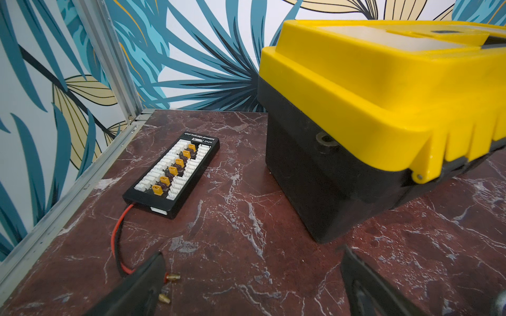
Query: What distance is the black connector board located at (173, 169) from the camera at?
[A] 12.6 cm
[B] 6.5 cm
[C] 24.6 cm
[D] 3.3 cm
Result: [C]
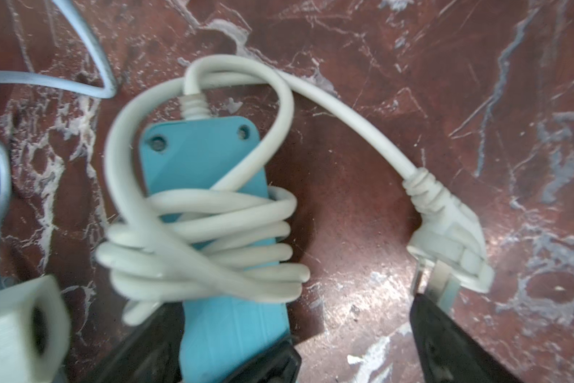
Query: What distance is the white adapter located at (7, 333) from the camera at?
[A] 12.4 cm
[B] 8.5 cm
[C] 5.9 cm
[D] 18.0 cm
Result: [B]
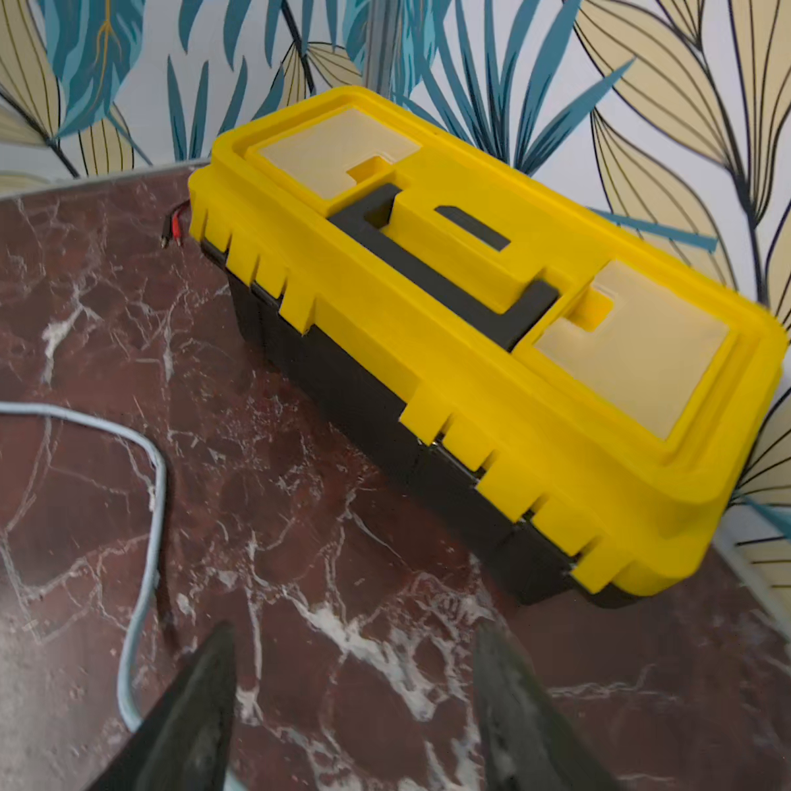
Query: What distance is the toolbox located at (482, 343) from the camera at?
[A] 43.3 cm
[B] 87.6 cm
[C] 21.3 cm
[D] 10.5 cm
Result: [C]
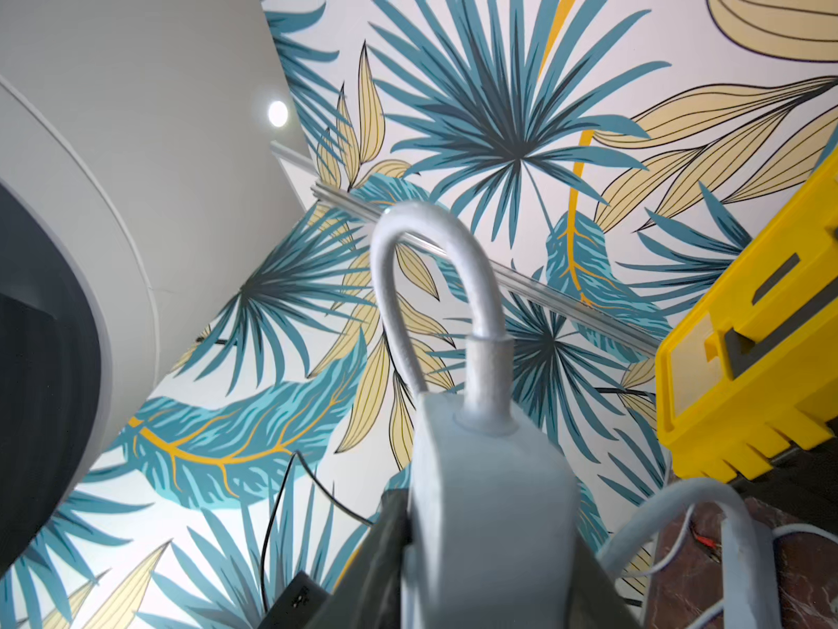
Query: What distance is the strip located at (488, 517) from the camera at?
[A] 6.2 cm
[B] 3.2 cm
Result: [A]
